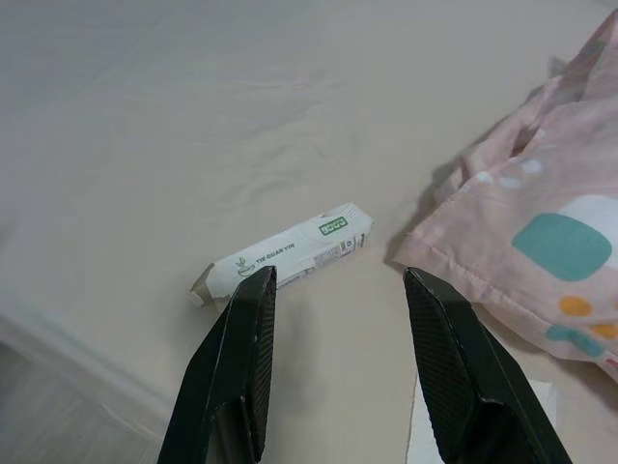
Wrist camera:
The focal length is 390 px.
[request] Could you tell me how far apart the surface at <538, 89> and the surface at <516, 383> really are, in centimeters?
[reply] 53.8
[request] For the log: distance between the carton seen at <285, 255> and the surface at <366, 87>, in centimeters?
[reply] 26.9
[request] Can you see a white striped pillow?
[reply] Nope.
[request] Determine whether the surface at <229, 416> is positioned at a distance of less than 4.5 cm from the camera.
[reply] Nope.
